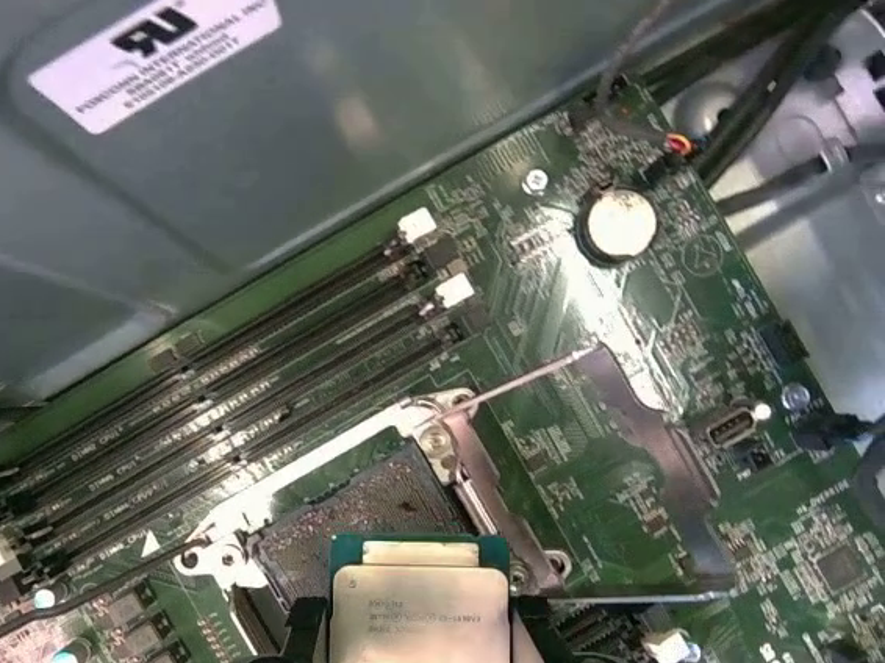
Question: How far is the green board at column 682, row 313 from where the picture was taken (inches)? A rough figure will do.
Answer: 7

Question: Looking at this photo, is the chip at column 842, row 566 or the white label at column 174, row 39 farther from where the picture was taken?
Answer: chip

